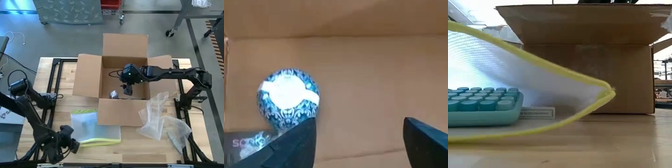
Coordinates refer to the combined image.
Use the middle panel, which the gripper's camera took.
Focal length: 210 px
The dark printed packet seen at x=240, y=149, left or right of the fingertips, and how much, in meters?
0.119m to the left.
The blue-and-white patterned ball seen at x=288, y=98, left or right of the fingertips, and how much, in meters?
0.061m to the left.
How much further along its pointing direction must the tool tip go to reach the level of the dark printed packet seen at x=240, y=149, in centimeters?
Roughly 9.3cm ahead of the tips.
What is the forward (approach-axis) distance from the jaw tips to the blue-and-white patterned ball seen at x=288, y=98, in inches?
Approx. 3.4in.
